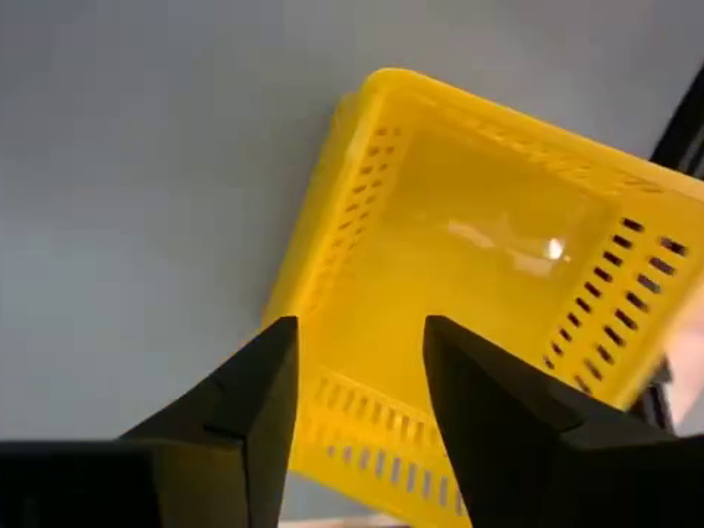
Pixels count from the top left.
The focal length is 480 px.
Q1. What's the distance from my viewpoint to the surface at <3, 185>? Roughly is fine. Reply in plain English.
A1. Roughly 18 centimetres.

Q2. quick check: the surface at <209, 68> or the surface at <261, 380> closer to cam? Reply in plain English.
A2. The surface at <261, 380>, it seems.

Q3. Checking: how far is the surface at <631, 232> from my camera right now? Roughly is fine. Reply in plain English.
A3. Close to 19 centimetres.

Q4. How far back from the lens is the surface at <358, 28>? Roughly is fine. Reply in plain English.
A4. Close to 19 centimetres.

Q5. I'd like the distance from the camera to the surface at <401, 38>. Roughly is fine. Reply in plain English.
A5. Estimated at 19 centimetres.

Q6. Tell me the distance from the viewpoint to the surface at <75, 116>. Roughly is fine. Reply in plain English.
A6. Maybe 17 centimetres.

